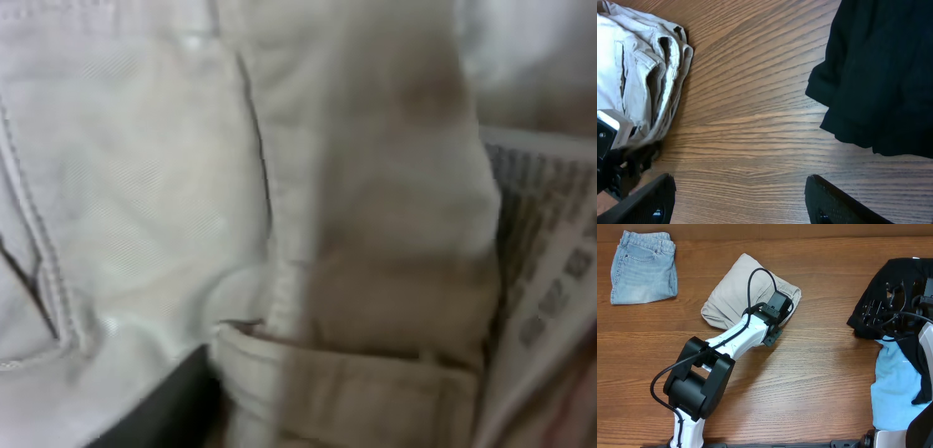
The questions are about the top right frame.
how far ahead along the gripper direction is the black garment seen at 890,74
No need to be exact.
Measured along the approach axis, the fingertips are short of the black garment seen at 890,74 by 8 centimetres.
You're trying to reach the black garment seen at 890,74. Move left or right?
To bring the tool in line with the black garment seen at 890,74, nudge it right.
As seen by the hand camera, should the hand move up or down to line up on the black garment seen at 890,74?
To be aimed dead at the black garment seen at 890,74, I should move in my camera view up.
